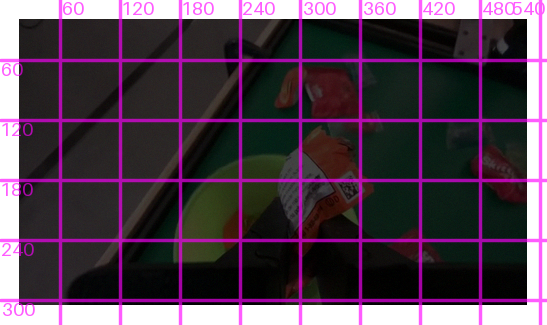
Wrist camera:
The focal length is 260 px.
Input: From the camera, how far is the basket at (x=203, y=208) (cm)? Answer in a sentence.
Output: From where the picture was taken, the basket at (x=203, y=208) is about 22.6 centimeters away.
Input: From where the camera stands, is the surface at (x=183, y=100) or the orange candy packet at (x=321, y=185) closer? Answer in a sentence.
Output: Of the two, the surface at (x=183, y=100) and the orange candy packet at (x=321, y=185), the one nearest the camera is the orange candy packet at (x=321, y=185).
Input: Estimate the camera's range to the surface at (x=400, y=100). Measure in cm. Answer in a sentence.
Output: In this image, the depth of the surface at (x=400, y=100) is roughly 40.3 centimeters.
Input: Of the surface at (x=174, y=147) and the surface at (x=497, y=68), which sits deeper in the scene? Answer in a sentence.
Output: When the surface at (x=174, y=147) and the surface at (x=497, y=68) are compared by camera distance, the farther is the surface at (x=174, y=147).
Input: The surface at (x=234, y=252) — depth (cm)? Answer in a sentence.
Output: The camera is separated from the surface at (x=234, y=252) by 6.2 centimeters.
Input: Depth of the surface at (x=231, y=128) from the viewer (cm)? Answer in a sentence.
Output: Looking through the camera, the surface at (x=231, y=128) is about 38.3 centimeters away.
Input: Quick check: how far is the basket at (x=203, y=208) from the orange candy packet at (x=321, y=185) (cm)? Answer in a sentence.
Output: The distance of the basket at (x=203, y=208) from the orange candy packet at (x=321, y=185) is about 16.7 centimeters.
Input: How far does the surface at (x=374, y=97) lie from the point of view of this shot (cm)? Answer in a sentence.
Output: In this image, the depth of the surface at (x=374, y=97) is roughly 40.6 centimeters.
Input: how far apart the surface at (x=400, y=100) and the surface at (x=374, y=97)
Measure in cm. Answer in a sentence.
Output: The surface at (x=400, y=100) and the surface at (x=374, y=97) are 4.1 centimeters apart.
